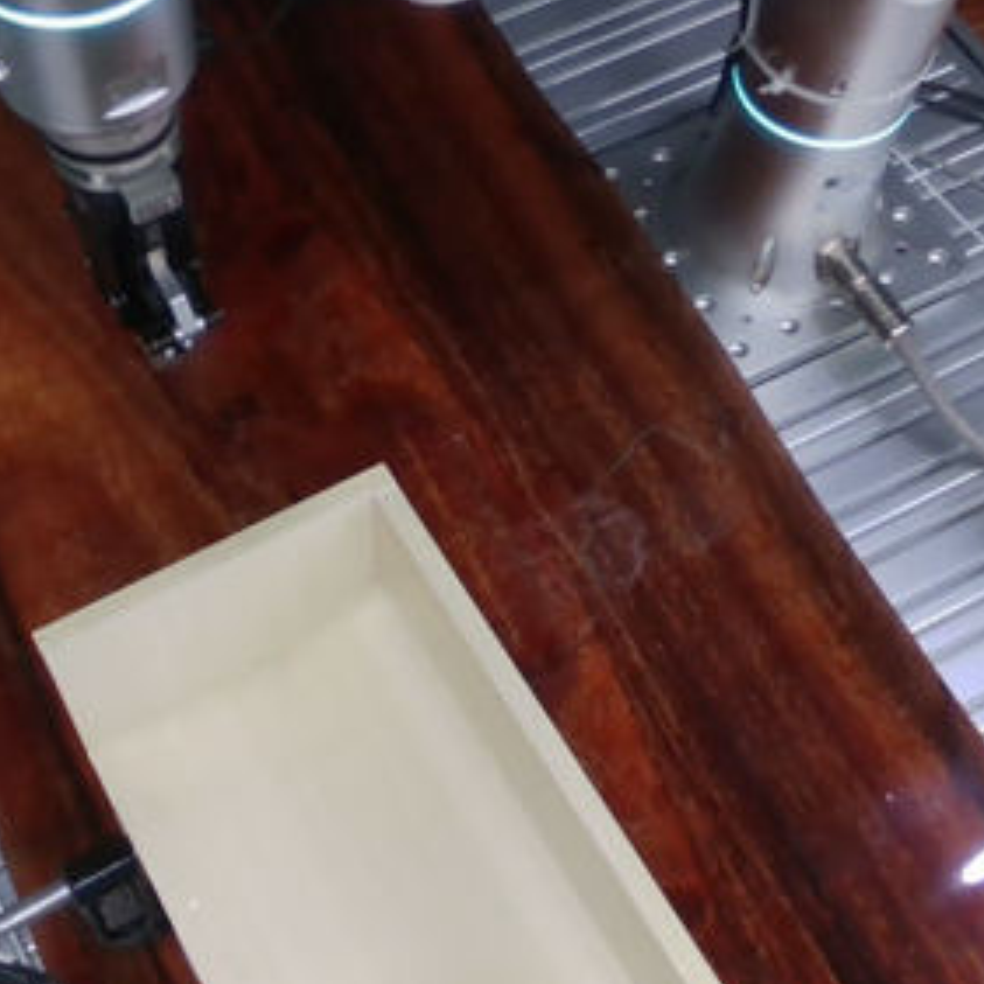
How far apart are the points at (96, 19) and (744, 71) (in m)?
0.544
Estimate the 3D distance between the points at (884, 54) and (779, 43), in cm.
6.7
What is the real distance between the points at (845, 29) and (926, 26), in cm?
5.2
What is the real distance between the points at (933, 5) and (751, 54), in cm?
12.7
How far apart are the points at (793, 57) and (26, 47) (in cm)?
53.3
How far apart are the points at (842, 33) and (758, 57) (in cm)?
7.5
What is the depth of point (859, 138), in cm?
107.6
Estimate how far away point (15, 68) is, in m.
0.718
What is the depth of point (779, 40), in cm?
103.1
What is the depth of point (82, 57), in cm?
70.3
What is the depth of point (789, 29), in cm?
101.9
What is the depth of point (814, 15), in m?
0.998
